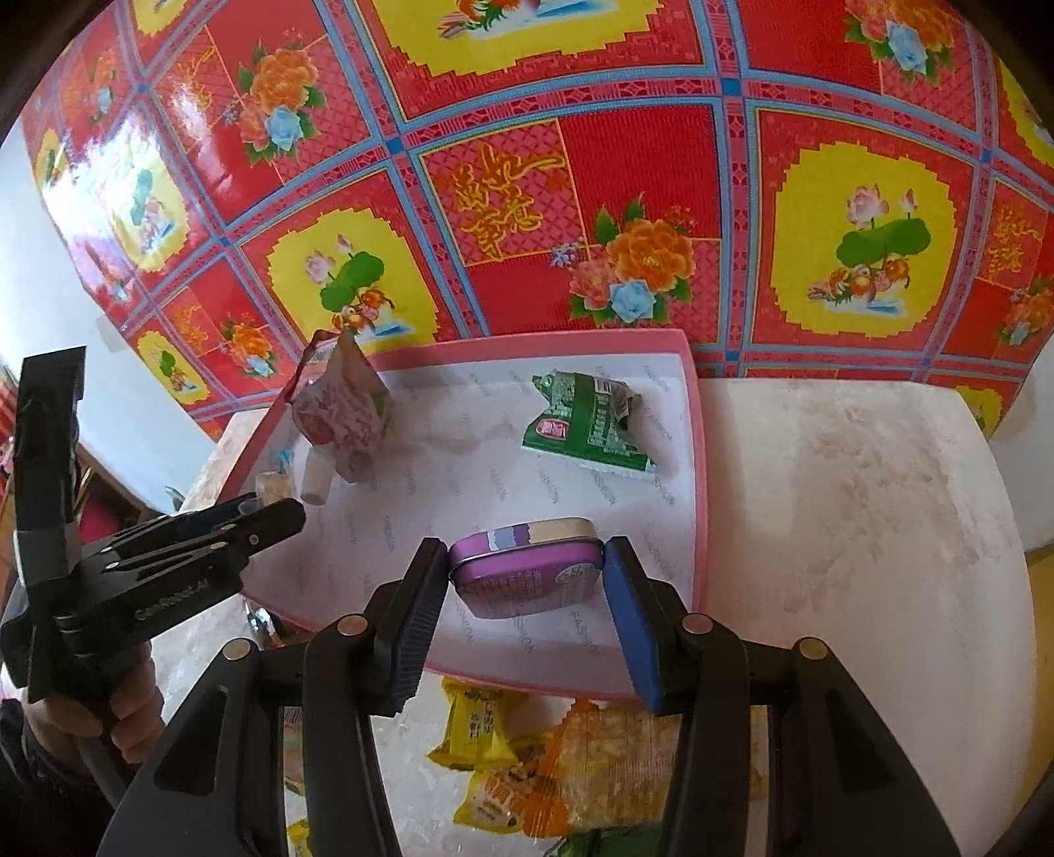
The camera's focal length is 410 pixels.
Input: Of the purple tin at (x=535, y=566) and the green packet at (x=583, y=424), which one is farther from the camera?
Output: Of the green packet at (x=583, y=424) and the purple tin at (x=535, y=566), the one sitting further away is the green packet.
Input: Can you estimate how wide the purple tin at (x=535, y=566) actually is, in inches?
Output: A gripper closing on the purple tin at (x=535, y=566) needs an opening of about 1.8 inches.
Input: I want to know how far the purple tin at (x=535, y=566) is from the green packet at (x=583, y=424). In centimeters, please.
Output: The purple tin at (x=535, y=566) and the green packet at (x=583, y=424) sit about 7.1 centimeters from each other.
